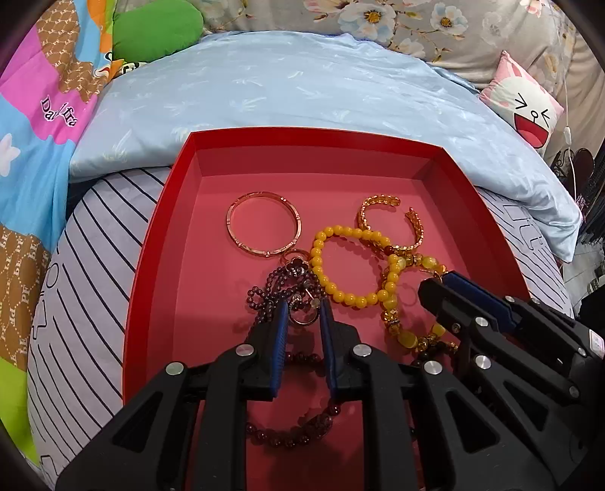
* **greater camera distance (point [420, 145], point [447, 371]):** point [420, 145]
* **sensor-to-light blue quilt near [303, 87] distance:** 26 centimeters
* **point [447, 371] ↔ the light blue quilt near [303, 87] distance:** 33 centimeters
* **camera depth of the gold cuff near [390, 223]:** 19 centimeters
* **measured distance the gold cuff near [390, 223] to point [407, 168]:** 7 centimeters
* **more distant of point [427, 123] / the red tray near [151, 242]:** point [427, 123]
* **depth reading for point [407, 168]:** 21 centimeters
